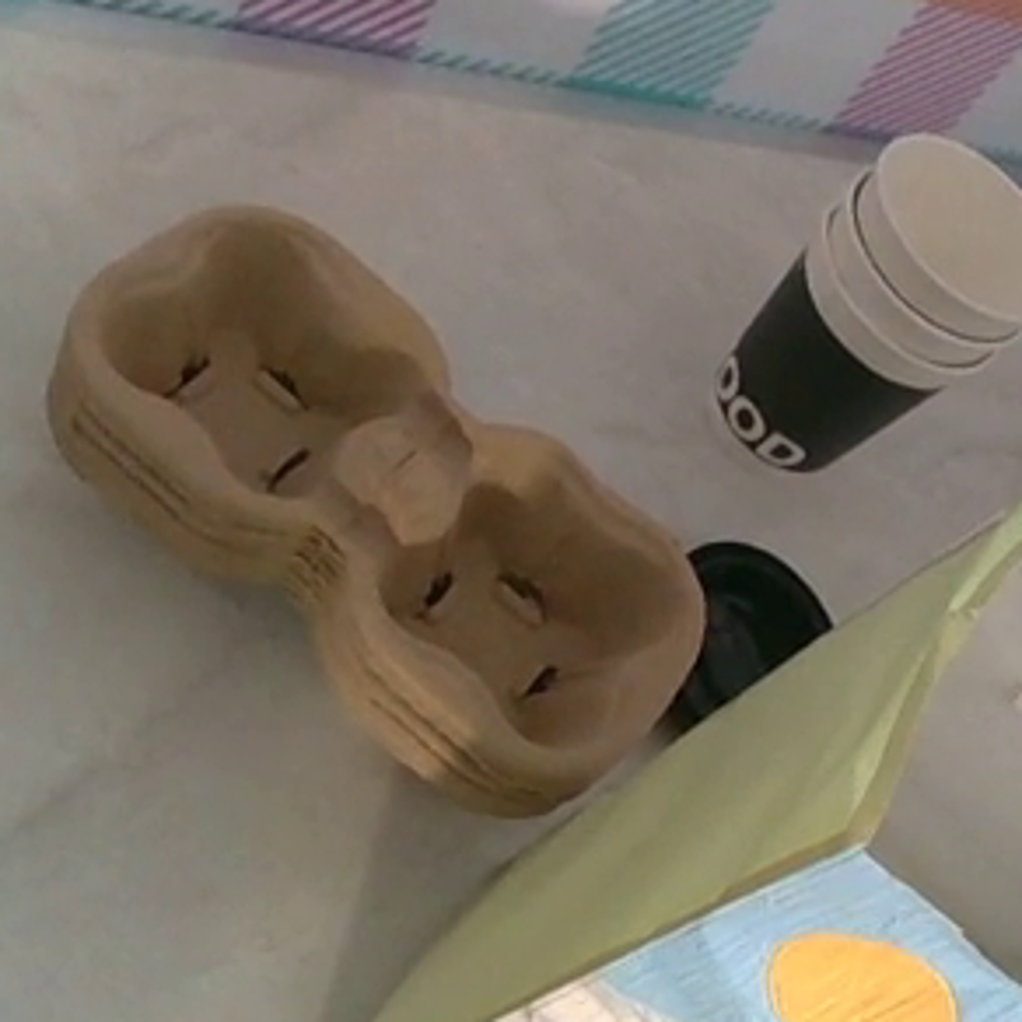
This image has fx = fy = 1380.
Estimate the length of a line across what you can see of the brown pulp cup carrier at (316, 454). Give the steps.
Real size ~ 21.1 cm
Edge pixels: (110, 271), (639, 741)
Size in pixels = sqrt((639 - 110)**2 + (741 - 271)**2) = 708 px
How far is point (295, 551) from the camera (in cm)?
41.0
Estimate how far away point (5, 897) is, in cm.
38.6
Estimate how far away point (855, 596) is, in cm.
59.8
